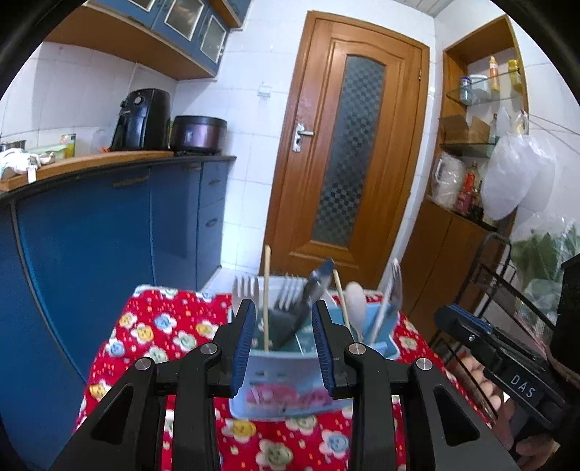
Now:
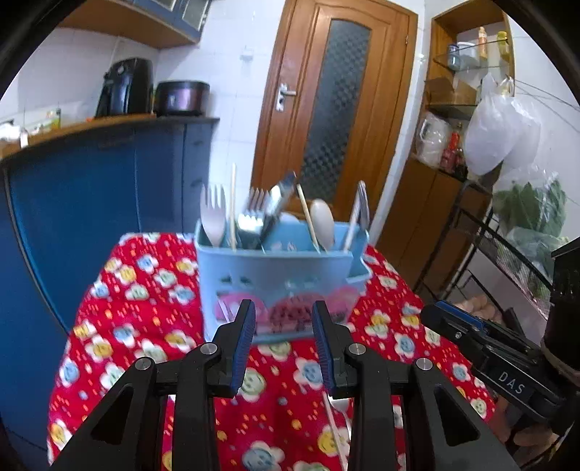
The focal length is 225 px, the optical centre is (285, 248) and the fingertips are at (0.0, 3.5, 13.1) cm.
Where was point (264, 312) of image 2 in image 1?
[295, 396]
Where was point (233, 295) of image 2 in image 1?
[267, 386]
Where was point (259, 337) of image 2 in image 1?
[286, 412]
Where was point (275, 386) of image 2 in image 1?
[302, 457]
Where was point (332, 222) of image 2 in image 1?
[365, 304]
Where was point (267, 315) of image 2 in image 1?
[298, 398]
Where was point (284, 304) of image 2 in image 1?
[315, 390]
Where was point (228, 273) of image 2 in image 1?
[263, 370]
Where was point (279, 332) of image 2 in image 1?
[306, 409]
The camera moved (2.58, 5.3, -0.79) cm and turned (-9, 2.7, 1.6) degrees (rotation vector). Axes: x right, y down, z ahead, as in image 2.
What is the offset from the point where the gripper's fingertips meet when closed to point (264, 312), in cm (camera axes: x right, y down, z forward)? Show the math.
Same point in image 1: (295, 396)
Lens distortion: too large to triangulate
Estimated depth: about 21.8 cm
Right of the camera: about -2.1 cm
Down from the camera: about 6.4 cm
From the fingertips = (right, down, depth) - fingertips = (-2.1, 6.4, 21.8) - (0.0, 3.5, 13.1) = (-2.1, 2.9, 8.7) cm
Between the fingers? no
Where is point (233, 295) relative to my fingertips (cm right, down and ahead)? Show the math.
Same point in image 1: (267, 386)
Lens distortion: too large to triangulate
Estimated depth: about 20.1 cm
Right of the camera: about -4.8 cm
Down from the camera: about 4.4 cm
From the fingertips = (right, down, depth) - fingertips = (-4.8, 4.4, 20.1) - (0.0, 3.5, 13.1) = (-4.8, 0.9, 7.0) cm
Between the fingers? no
